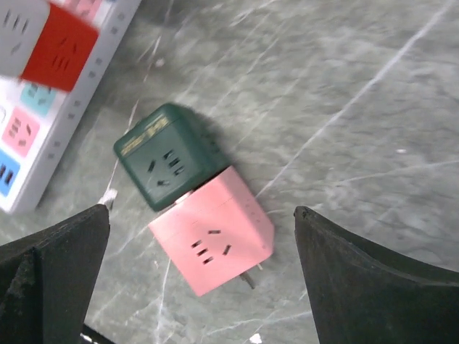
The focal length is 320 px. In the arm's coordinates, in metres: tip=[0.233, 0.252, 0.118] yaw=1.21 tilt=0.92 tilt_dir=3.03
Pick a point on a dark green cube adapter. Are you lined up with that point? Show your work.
Dark green cube adapter: pixel (167, 156)
Going straight down, the gripper lands at: (226, 203)
Gap right in the image ≈ -0.040 m
Gap up in the image ≈ 0.030 m
Image right, in the arm's axes = (cos(yaw), sin(yaw)) = (cos(1.21), sin(1.21)) = (0.353, 0.936)
Image up, in the arm's axes = (-sin(yaw), cos(yaw)) = (-0.936, 0.353)
Move = gap right × image right + gap up × image up = -0.040 × (0.353, 0.936) + 0.030 × (-0.936, 0.353) = (-0.042, -0.027) m
Target = tip + move = (0.233, 0.252) + (-0.042, -0.027) = (0.191, 0.225) m
Length of the move = √((-0.042)² + (-0.027)²) = 0.050 m
Lined up (within 0.02 m)? 0.050 ≥ 0.02, so no
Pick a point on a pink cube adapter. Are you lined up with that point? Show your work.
Pink cube adapter: pixel (214, 232)
Going straight down, the gripper lands at: (226, 203)
Gap right in the image ≈ -0.008 m
Gap up in the image ≈ -0.018 m
Image right, in the arm's axes = (cos(yaw), sin(yaw)) = (cos(1.21), sin(1.21)) = (0.353, 0.936)
Image up, in the arm's axes = (-sin(yaw), cos(yaw)) = (-0.936, 0.353)
Move = gap right × image right + gap up × image up = -0.008 × (0.353, 0.936) + (-0.018) × (-0.936, 0.353) = (0.014, -0.014) m
Target = tip + move = (0.233, 0.252) + (0.014, -0.014) = (0.247, 0.238) m
Length of the move = √(0.014² + (-0.014)²) = 0.01980 m
Lined up (within 0.02 m)? 0.01980 < 0.02, so yes
